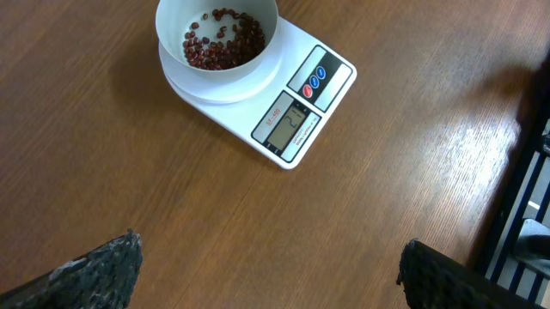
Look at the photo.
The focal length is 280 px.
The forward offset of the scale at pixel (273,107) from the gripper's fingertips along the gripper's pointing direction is 23.9 centimetres.
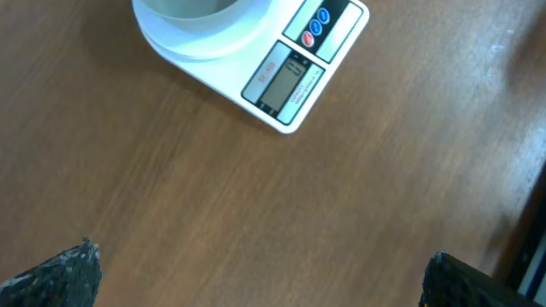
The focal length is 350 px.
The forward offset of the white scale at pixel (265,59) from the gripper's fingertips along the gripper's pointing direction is 26.8 centimetres.
